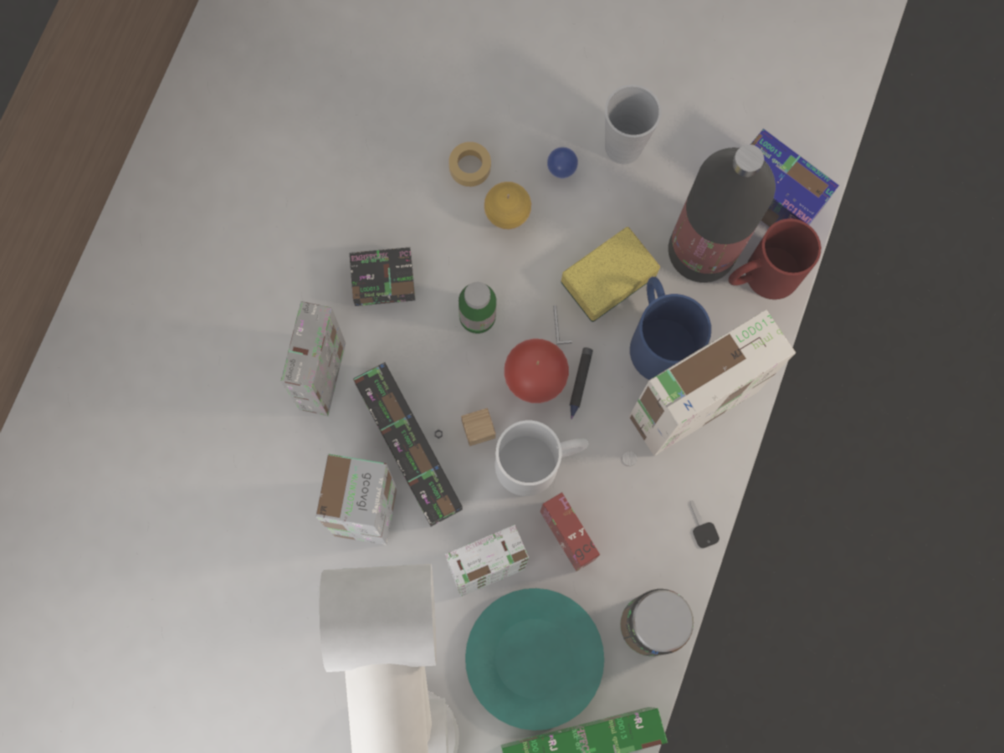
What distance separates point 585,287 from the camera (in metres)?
1.687

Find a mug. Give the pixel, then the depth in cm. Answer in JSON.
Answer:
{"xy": [531, 457], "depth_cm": 167.5}

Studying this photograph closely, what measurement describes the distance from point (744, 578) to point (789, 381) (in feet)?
1.301

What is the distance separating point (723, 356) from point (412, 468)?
397mm

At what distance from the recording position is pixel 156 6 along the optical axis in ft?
5.509

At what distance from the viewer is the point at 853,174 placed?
9.089 feet

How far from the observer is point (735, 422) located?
1.693 m

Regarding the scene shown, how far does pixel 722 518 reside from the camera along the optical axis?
1666 millimetres

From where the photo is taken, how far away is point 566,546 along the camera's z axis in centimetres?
159.9

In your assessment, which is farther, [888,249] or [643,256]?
[888,249]

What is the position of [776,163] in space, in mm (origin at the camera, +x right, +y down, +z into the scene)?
(338, -262, 1683)

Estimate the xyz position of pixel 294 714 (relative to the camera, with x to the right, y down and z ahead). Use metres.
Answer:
(-0.243, 0.397, 1.607)

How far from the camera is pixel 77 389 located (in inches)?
66.47

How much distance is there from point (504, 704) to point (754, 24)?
0.936m

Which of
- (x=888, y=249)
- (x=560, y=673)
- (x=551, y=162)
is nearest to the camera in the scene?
(x=560, y=673)

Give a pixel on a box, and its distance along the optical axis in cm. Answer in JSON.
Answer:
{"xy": [487, 560], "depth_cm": 148.9}

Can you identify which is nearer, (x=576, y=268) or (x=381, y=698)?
(x=381, y=698)

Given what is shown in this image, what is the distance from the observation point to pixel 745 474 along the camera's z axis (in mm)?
1679

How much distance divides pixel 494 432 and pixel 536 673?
290 millimetres
